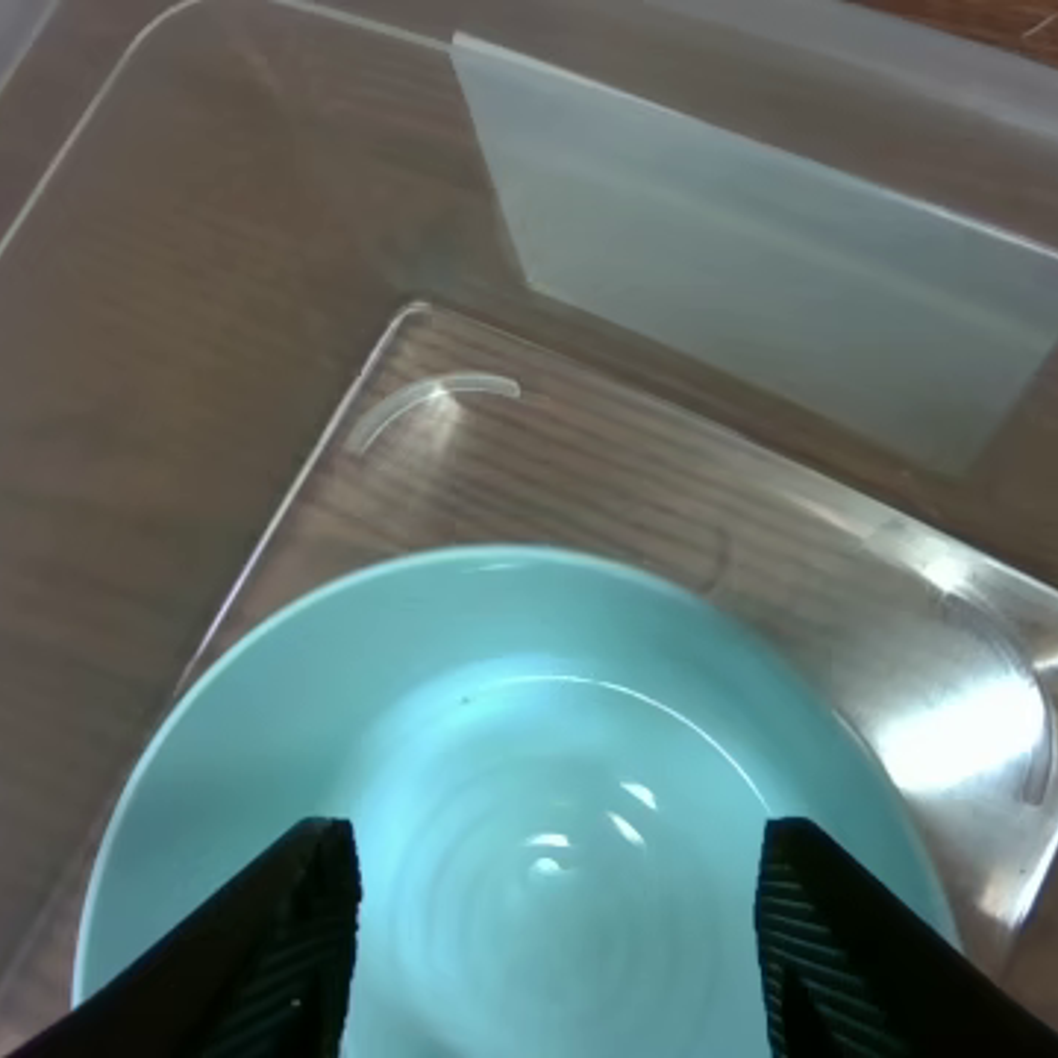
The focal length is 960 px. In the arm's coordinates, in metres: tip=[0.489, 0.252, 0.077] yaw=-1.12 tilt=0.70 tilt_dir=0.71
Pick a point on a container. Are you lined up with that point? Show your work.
Container: at (57, 392)
Going straight down, the gripper lands at: (621, 831)
Offset right in the image ≈ -0.093 m
Offset up in the image ≈ 0.072 m
Image right, in the arm's axes = (cos(yaw), sin(yaw)) = (cos(-1.12), sin(-1.12)) = (0.436, -0.900)
Image up, in the arm's axes = (-sin(yaw), cos(yaw)) = (0.900, 0.436)
Move = offset right × image right + offset up × image up = -0.093 × (0.436, -0.900) + 0.072 × (0.900, 0.436) = (0.024, 0.115) m
Target = tip + move = (0.489, 0.252) + (0.024, 0.115) = (0.513, 0.367) m
Length of the move = √(0.024² + 0.115²) = 0.117 m
Lined up (within 0.02 m)? 0.117 ≥ 0.02, so no
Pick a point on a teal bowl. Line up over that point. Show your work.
Teal bowl: at (501, 700)
Going straight down, the gripper lands at: (621, 831)
Offset right in the image ≈ -0.020 m
Offset up in the image ≈ 0.021 m
Image right, in the arm's axes = (cos(yaw), sin(yaw)) = (cos(-1.12), sin(-1.12)) = (0.436, -0.900)
Image up, in the arm's axes = (-sin(yaw), cos(yaw)) = (0.900, 0.436)
Move = offset right × image right + offset up × image up = -0.020 × (0.436, -0.900) + 0.021 × (0.900, 0.436) = (0.010, 0.027) m
Target = tip + move = (0.489, 0.252) + (0.010, 0.027) = (0.499, 0.279) m
Length of the move = √(0.010² + 0.027²) = 0.029 m
Lined up to begin with (within 0.02 m)? 0.029 ≥ 0.02, so no
